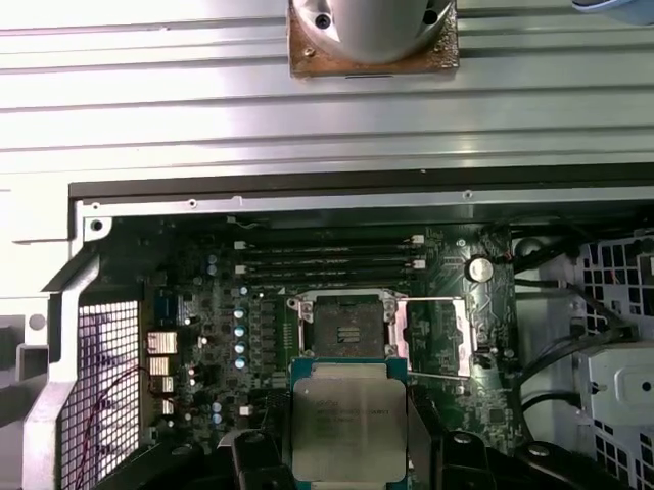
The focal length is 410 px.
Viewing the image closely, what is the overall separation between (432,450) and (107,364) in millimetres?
234

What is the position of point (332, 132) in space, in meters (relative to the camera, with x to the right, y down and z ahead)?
(0.007, -0.110, 0.379)

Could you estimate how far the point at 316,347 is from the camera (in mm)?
341

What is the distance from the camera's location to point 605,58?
0.376 meters

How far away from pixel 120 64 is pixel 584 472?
452mm

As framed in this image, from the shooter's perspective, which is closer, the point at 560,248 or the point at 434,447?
the point at 434,447

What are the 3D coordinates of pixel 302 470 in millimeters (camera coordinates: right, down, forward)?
(-8, 81, 148)

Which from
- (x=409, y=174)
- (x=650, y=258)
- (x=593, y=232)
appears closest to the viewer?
(x=409, y=174)

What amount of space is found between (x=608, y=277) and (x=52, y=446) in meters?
0.385

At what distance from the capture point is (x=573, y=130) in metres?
0.373

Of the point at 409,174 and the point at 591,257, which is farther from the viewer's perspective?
the point at 591,257

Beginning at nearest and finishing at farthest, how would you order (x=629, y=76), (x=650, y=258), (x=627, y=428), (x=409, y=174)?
1. (x=409, y=174)
2. (x=650, y=258)
3. (x=627, y=428)
4. (x=629, y=76)

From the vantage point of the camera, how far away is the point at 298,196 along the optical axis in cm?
20.2

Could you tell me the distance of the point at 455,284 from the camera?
0.345 metres

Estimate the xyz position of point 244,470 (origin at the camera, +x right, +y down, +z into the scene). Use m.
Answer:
(-0.018, 0.049, 0.089)

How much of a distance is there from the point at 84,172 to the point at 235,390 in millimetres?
249

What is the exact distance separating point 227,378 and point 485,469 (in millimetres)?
283

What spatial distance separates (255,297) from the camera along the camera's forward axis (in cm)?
34.7

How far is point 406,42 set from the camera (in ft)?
1.136

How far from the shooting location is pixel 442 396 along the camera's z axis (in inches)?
13.37

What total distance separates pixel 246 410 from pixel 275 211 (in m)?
0.192

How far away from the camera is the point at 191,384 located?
332mm

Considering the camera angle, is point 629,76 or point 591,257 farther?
point 629,76
